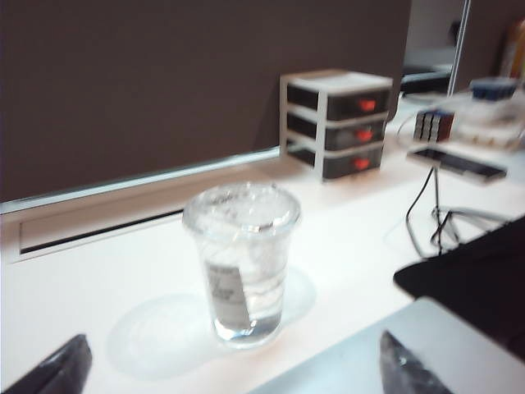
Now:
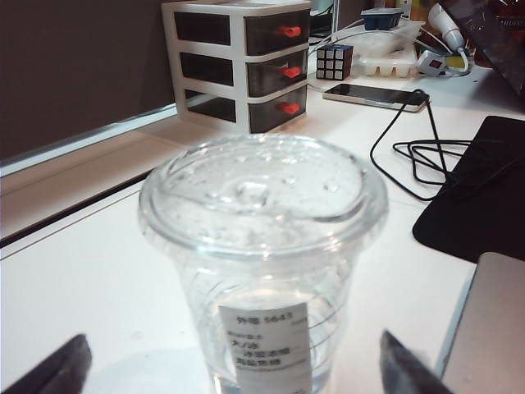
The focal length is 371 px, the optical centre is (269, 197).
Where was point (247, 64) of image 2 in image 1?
[326, 127]
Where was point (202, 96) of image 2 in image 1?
[297, 144]
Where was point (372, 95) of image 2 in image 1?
[451, 161]
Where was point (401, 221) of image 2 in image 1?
[391, 266]
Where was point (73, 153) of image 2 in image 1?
[201, 171]
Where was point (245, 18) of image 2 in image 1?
[328, 94]
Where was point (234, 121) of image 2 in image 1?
[313, 166]
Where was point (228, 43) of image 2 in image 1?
[316, 111]
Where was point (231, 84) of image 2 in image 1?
[315, 139]
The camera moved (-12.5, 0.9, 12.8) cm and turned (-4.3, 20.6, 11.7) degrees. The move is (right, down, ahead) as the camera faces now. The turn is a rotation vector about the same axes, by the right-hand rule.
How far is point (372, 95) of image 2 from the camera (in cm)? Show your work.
In image 1: (451, 161)
Lens distortion: small
Corrected for the turn = (451, 161) rotated by (4.3, -20.6, -11.7) degrees = (294, 117)
Disparity in x = 294 - 372 = -78 px
Pixels from centre = 294 - 269 = 25 px
Depth = (focal length * move right - pixels from centre * move ahead) / disparity = (371 * (-12.5) - 25 * 12.8) / (-78) = (-4637.5 - 320) / (-78) = -4957.5 / (-78) = 63.6 cm
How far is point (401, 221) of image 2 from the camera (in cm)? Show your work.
In image 1: (391, 266)
Lens distortion: small
Corrected for the turn = (391, 266) rotated by (4.3, -20.6, -11.7) degrees = (262, 223)
Disparity in x = 262 - 401 = -139 px
Pixels from centre = 262 - 269 = -7 px
Depth = (focal length * move right - pixels from centre * move ahead) / disparity = (371 * (-12.5) - (-7) * 12.8) / (-139) = (-4637.5 - (-89.6)) / (-139) = -4547.9 / (-139) = 32.7 cm
